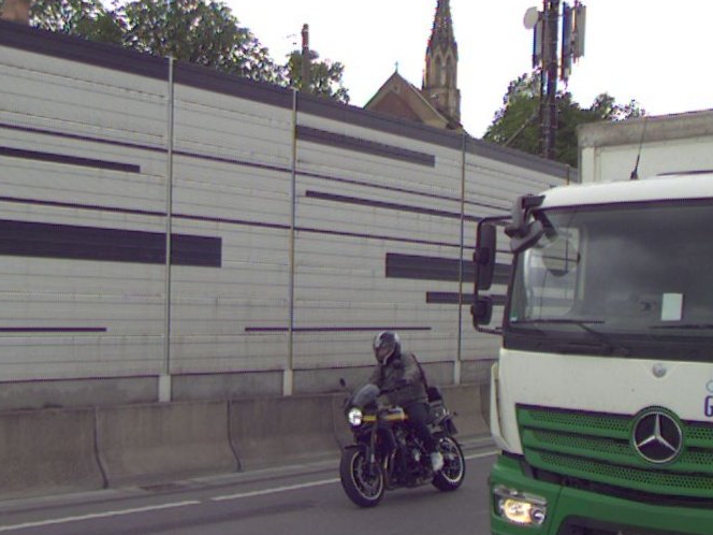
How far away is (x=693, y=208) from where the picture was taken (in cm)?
653

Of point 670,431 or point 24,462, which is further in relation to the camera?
point 24,462

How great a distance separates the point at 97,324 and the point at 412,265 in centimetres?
699

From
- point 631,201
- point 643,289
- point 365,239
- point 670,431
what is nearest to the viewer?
point 670,431

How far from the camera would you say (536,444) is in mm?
6801

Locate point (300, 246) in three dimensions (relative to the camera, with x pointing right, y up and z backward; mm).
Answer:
(-876, 293, -15897)

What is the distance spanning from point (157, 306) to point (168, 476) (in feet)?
8.79

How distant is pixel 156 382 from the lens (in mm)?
13639

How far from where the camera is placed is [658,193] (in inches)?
259

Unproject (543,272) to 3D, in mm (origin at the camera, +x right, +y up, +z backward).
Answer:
(1198, -37, -7211)

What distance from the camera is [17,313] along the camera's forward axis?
11975mm

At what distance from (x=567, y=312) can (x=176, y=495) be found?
522 centimetres

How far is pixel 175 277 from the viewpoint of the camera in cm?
1385

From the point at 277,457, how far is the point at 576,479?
693 cm

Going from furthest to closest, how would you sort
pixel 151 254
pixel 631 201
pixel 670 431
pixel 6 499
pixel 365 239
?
pixel 365 239, pixel 151 254, pixel 6 499, pixel 631 201, pixel 670 431

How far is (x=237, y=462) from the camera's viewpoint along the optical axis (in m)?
12.5

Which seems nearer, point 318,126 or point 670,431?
point 670,431

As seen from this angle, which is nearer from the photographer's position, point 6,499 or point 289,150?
point 6,499

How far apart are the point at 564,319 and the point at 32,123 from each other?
7.66m

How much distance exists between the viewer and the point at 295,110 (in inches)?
624

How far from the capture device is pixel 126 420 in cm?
1140

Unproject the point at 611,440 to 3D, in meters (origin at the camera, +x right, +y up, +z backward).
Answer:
(1.48, -0.99, -6.49)

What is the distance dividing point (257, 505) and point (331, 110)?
26.0 ft
